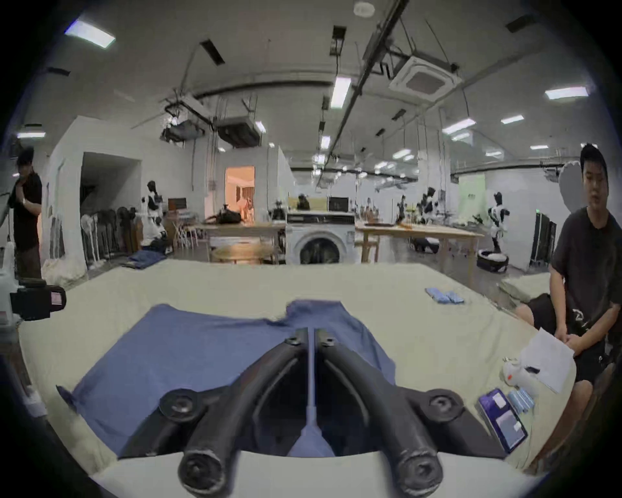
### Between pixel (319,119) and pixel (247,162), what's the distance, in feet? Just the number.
13.8

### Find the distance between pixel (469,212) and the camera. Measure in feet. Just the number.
11.8

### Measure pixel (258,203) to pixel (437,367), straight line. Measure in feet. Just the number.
21.6

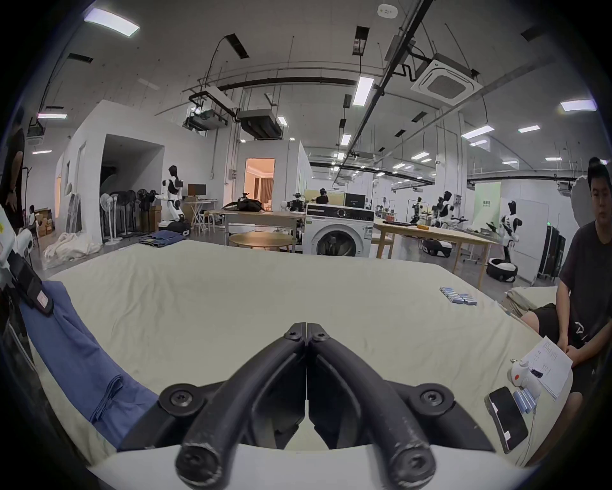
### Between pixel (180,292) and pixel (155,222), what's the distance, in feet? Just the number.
15.9

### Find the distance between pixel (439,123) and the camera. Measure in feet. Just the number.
14.9

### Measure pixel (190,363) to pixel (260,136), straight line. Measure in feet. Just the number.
22.3

